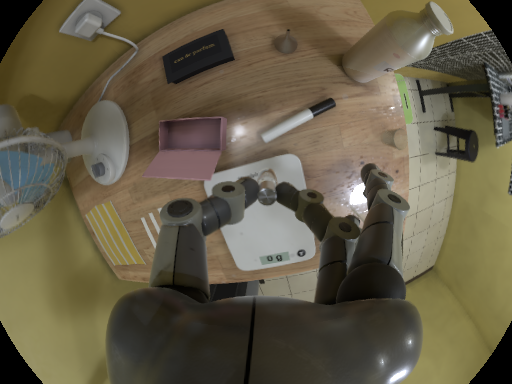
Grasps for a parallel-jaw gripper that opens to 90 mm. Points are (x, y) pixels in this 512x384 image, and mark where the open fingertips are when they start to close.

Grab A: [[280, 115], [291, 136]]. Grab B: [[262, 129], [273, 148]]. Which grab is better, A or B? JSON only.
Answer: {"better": "A", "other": "off_balance"}

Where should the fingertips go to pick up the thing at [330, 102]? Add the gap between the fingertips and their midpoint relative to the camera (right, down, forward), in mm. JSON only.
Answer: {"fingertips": [[292, 108], [304, 129]], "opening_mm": 40, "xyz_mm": [69, -118, 257]}

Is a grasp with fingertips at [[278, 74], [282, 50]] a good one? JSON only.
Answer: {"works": false, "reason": "misses"}

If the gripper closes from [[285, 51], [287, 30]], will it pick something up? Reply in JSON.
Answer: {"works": true}

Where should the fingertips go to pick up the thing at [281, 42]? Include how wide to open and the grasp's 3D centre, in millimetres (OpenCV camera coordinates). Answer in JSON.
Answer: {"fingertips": [[285, 26], [289, 56]], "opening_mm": 65, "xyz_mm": [51, -246, 201]}

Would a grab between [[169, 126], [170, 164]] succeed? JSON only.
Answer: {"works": false, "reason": "finger_hits_object"}

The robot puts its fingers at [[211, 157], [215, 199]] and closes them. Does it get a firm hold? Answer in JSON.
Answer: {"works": false, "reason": "off_balance"}

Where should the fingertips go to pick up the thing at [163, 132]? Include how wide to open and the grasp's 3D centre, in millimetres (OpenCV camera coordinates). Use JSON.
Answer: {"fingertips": [[180, 144], [185, 184]], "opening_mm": 63, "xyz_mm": [-112, -41, 245]}

